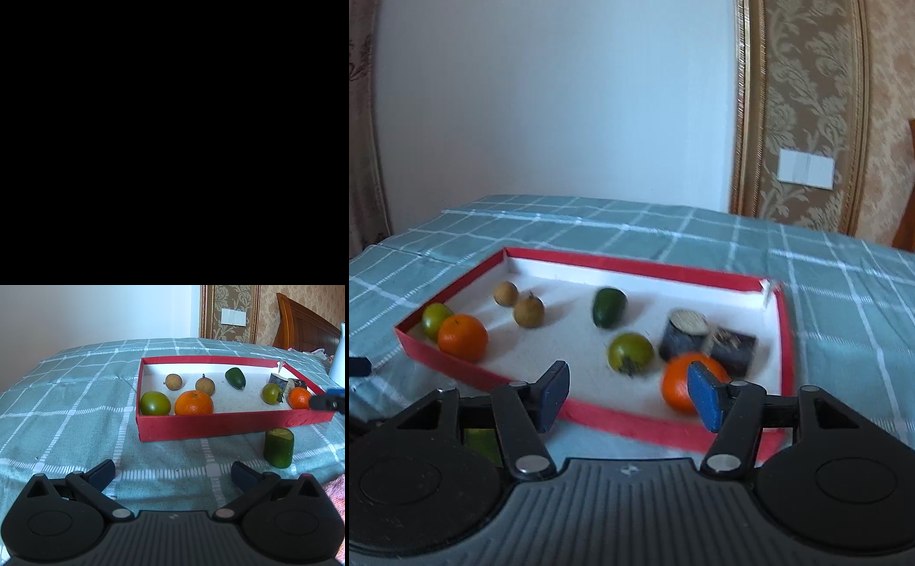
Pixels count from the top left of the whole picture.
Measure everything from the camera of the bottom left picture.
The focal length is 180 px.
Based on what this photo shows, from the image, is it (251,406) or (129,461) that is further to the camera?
(251,406)

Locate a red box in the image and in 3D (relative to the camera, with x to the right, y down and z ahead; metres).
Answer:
(225, 425), at (0.056, 0.000, 0.179)

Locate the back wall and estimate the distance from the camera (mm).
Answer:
[232,360], 329 mm

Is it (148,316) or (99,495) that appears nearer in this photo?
(99,495)

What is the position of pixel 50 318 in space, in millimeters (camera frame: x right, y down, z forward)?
(-596, -513, 577)

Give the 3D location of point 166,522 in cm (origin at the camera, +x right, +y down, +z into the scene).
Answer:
(-0.2, 3.5, 5.7)

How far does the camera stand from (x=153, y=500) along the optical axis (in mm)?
132

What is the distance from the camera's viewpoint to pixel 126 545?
0.044m

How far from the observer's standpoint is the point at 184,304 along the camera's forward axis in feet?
2.509

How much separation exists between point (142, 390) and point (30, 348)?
32.90 inches

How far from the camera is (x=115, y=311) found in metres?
0.688

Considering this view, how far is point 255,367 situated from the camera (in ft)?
1.109

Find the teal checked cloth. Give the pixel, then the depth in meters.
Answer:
(60, 416), 0.218 meters

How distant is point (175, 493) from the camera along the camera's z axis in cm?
13.7

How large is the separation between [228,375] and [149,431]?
6.91 inches

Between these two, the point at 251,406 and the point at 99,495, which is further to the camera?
the point at 251,406

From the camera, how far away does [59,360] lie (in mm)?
452

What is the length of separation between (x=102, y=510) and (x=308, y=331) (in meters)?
1.656

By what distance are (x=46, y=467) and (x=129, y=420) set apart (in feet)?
0.381

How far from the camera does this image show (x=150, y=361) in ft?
1.016
